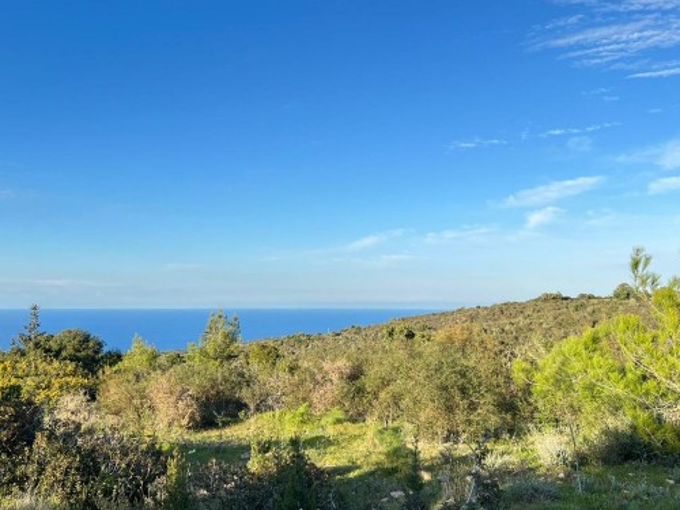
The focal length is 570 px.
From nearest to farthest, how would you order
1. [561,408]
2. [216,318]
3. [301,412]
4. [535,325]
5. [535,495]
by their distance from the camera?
[535,495]
[561,408]
[301,412]
[216,318]
[535,325]

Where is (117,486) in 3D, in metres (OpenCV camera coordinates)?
(-3.01, 3.13, 7.72)

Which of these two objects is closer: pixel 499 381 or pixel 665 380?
pixel 665 380

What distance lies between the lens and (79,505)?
6867 millimetres

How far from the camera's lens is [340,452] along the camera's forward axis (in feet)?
39.2

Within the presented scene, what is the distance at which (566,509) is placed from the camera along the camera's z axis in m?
6.88

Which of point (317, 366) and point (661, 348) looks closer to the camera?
point (661, 348)

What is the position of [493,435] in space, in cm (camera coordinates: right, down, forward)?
(347, 411, 1301)

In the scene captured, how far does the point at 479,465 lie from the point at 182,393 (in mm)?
11247

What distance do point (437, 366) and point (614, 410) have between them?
3837 millimetres

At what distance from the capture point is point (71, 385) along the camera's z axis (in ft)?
59.4

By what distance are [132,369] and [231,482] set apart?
51.2 ft

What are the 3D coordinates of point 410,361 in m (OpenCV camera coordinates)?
(1.82, 2.76, 14.84)

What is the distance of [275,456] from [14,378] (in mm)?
15043

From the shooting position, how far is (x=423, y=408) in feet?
42.7

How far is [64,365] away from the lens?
850 inches

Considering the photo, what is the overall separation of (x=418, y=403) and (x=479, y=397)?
140cm

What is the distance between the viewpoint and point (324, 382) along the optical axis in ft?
57.6

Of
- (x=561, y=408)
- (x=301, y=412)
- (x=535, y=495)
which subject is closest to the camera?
(x=535, y=495)

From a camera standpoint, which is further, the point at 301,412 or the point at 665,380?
the point at 301,412

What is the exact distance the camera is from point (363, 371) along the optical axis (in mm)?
17619

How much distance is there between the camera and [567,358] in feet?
39.1

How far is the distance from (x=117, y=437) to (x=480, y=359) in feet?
27.0
